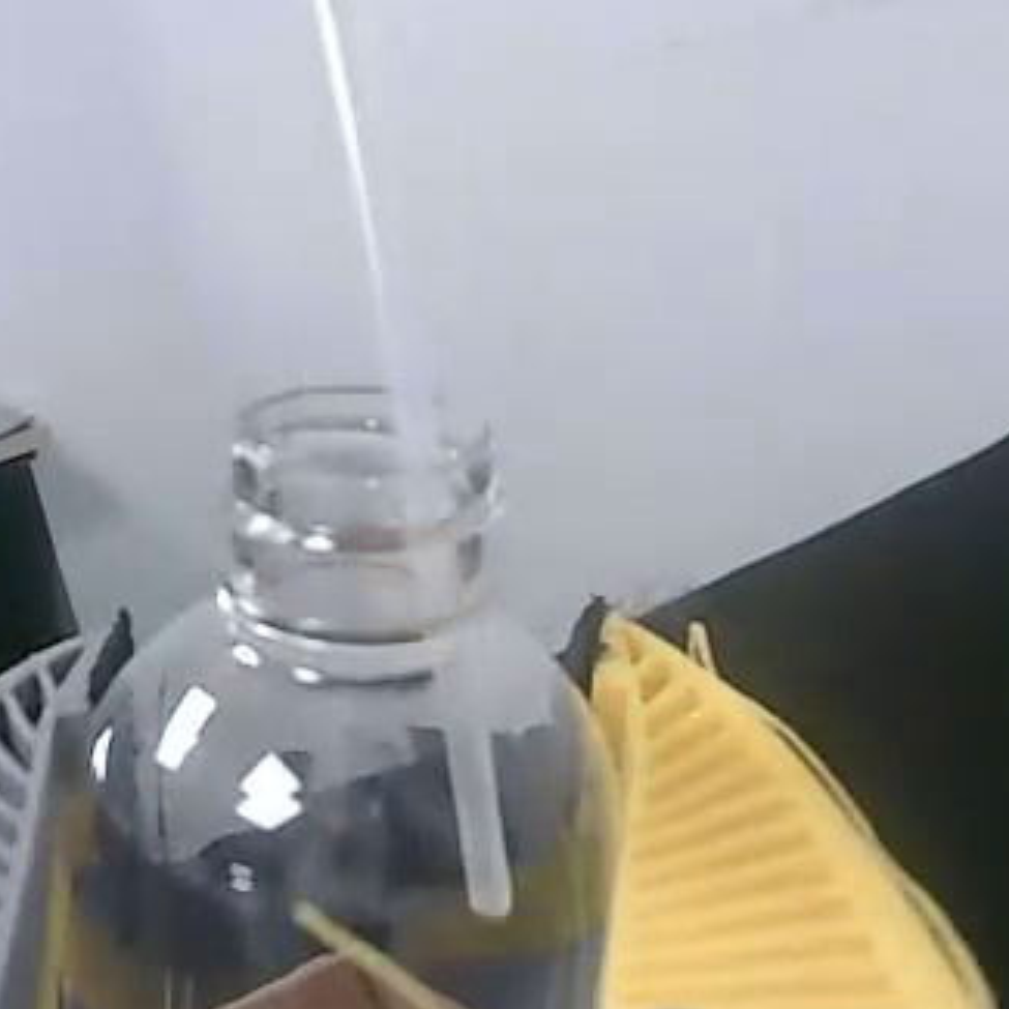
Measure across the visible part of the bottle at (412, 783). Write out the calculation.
Real size ~ 4.2 cm
Opposite edges: (74, 770), (608, 791)
Apparent size = sqrt((608 - 74)**2 + (791 - 770)**2) = 534 px
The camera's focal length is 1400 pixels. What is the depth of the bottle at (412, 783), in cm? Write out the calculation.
Depth = focal length * real size / apparent size = 1400 * 4.2 / 534 = 11.0 cm
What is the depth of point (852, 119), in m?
0.783
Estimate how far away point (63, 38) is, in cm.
130.3
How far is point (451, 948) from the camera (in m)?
0.105
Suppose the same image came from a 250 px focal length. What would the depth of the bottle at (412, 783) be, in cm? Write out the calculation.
Depth = focal length * real size / apparent size = 250 * 4.2 / 534 = 2.0 cm
